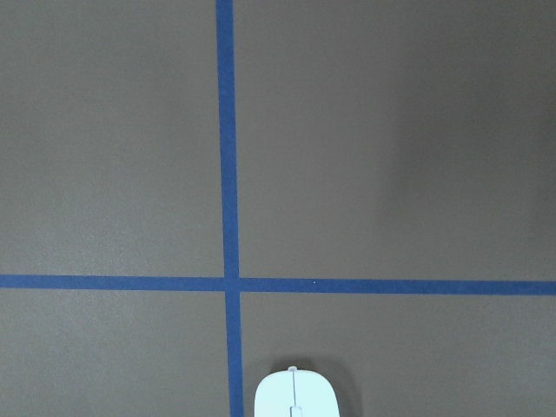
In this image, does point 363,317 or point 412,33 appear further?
point 363,317

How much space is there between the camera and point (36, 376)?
11.56 inches

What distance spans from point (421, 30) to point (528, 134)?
8.9 cm

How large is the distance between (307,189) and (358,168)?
34mm

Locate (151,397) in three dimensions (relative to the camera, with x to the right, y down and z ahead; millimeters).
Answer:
(-92, 136, 293)

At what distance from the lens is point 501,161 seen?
0.244 metres

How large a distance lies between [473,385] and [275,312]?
0.146 meters

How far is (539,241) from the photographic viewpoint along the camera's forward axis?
0.832 ft

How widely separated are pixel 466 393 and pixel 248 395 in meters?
0.152

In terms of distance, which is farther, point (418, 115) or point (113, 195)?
point (113, 195)

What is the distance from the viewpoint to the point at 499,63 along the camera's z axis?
0.765 ft

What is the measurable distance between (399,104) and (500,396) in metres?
0.212

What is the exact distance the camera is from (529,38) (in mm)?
229

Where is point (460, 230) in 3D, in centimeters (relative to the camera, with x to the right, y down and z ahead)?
(11.6, 1.3, 25.5)

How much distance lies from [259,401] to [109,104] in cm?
21.5

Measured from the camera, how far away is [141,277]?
27.4cm

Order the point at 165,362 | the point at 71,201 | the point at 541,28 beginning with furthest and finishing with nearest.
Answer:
the point at 165,362 > the point at 71,201 > the point at 541,28

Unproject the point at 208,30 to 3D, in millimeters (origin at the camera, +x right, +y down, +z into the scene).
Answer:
(-41, -106, 237)

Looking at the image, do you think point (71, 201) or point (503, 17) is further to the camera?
point (71, 201)

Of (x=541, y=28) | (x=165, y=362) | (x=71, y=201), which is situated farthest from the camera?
(x=165, y=362)

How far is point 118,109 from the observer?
25.0 cm

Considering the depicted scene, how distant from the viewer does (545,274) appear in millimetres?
258

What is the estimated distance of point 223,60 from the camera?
0.789ft
